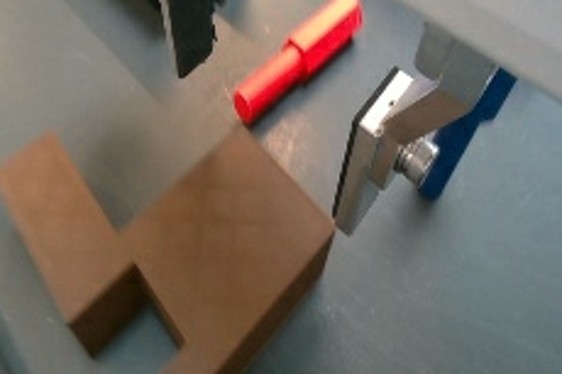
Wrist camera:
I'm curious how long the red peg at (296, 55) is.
10.0 centimetres
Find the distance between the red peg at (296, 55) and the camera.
22.9 centimetres
